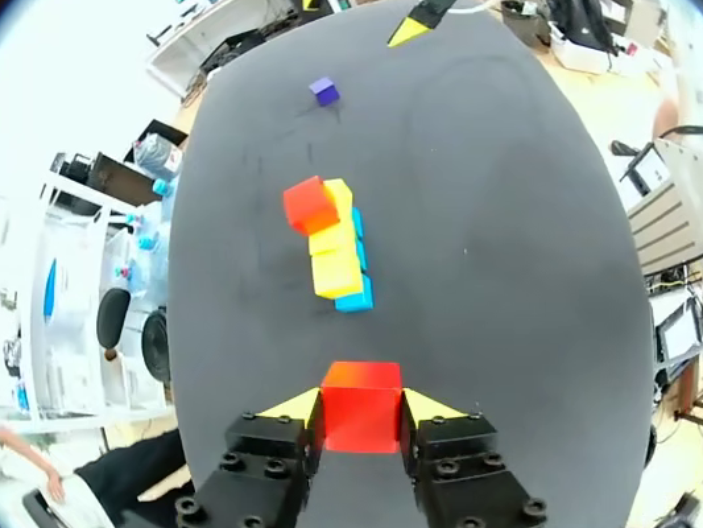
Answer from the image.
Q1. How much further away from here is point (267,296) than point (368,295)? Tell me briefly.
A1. Around 2.1 inches deeper.

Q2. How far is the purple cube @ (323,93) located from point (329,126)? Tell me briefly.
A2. Around 2.2 inches.

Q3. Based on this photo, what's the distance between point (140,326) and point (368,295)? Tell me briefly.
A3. Best guess: 50.2 inches.

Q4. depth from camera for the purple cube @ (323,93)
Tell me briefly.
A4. Approximately 13.9 inches.

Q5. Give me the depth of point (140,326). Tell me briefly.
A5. Around 39.7 inches.

